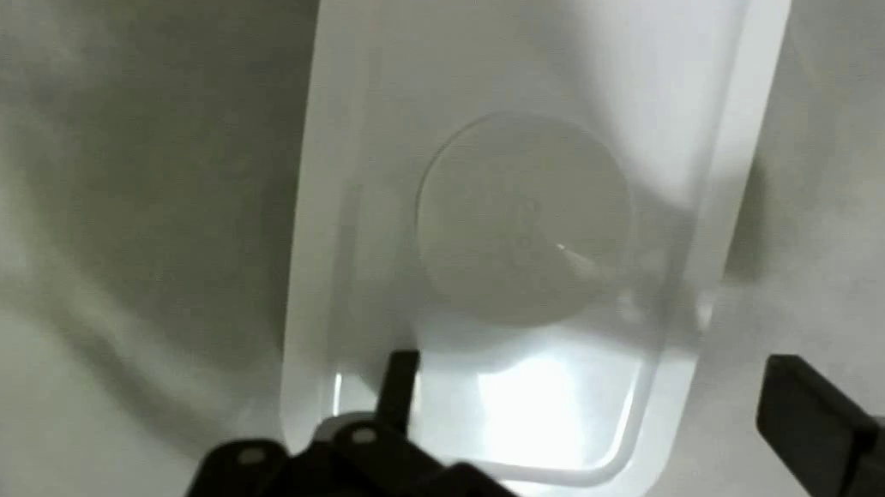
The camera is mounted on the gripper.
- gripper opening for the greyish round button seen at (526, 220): 2.5 inches
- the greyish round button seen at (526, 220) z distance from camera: 7.0 inches
